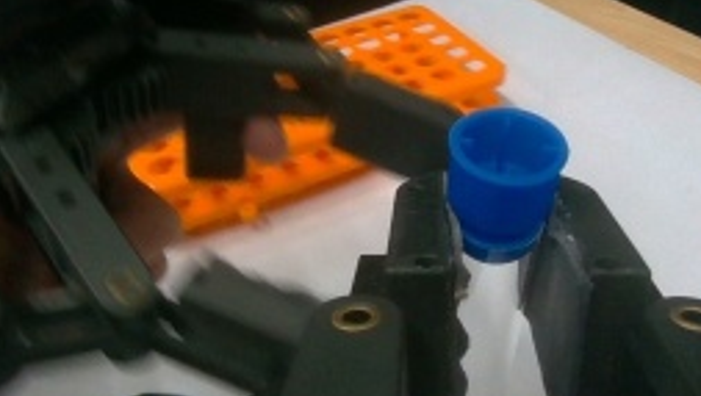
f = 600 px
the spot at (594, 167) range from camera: 37.4 cm
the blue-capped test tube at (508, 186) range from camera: 6.7 cm
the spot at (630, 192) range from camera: 35.3 cm
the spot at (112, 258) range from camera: 11.9 cm
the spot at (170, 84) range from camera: 16.5 cm
